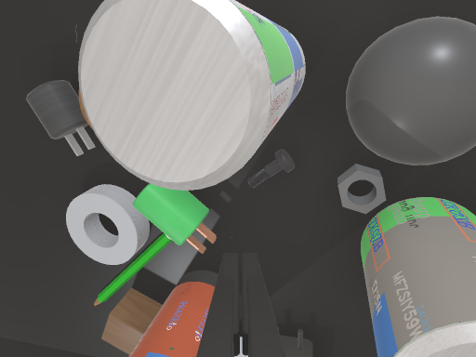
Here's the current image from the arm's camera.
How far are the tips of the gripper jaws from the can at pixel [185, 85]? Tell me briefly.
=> About 6.3 cm from the can at pixel [185, 85].
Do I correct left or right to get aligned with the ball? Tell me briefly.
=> Looks like right.
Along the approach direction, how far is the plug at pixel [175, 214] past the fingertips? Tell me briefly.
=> Looks like 9.4 cm.
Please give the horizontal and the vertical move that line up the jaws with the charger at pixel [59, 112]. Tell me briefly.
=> Approximately 12.1 cm to the left and 1.7 cm up.
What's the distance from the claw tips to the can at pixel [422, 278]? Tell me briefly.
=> Approximately 8.4 cm.
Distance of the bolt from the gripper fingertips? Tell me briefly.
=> 10.6 cm.
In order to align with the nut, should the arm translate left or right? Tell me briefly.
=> Going by the photo, right.
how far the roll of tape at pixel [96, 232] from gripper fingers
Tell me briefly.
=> Something like 20.1 cm.
